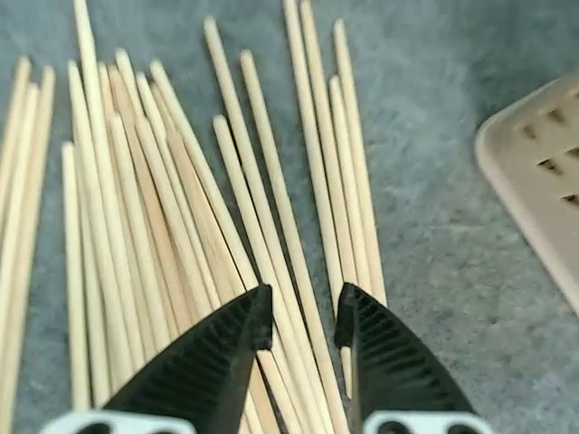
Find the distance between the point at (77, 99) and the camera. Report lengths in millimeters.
Approximately 170mm.

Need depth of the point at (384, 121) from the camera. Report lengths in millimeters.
Approximately 185mm.

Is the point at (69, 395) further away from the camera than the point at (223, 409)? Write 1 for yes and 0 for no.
1

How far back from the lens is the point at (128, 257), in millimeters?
Approximately 160mm.

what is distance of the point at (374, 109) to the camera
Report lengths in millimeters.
Approximately 185mm.

